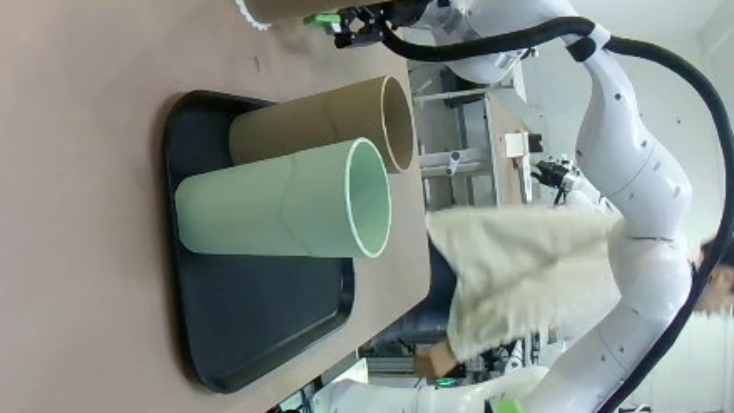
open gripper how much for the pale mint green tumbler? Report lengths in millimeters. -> Close to 73 millimetres.
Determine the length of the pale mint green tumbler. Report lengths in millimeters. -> It measures roughly 170 millimetres.
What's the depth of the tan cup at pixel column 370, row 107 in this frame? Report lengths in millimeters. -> Around 485 millimetres.
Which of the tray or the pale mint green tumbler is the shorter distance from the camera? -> Pretty sure it's the pale mint green tumbler.
